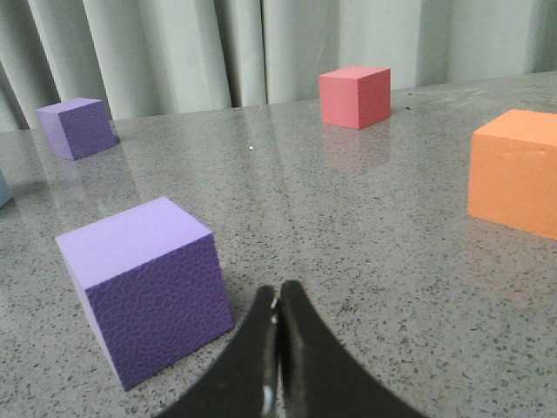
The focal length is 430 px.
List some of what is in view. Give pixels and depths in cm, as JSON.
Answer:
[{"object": "purple cube", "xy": [144, 283], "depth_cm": 19.3}]

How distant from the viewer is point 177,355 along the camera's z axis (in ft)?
0.708

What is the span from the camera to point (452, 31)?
2.210 ft

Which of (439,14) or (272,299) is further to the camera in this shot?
(439,14)

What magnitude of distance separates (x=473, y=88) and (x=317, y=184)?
0.364m

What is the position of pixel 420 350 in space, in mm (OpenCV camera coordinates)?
(69, 72, 205)

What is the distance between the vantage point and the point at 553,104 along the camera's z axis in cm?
50.6

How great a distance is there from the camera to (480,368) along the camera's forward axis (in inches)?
7.55

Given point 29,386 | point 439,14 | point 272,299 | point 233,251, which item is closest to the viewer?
point 272,299

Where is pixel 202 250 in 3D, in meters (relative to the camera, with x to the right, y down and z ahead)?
(-0.035, 0.025, 0.206)

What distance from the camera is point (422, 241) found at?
0.937 feet

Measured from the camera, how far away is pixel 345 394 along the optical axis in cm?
6.5

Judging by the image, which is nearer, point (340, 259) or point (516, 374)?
point (516, 374)

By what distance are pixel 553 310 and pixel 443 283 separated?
53 mm

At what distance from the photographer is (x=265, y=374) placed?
7.3 cm

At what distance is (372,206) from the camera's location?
337mm

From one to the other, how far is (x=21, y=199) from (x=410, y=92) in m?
0.521

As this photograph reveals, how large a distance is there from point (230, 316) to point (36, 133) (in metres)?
0.593
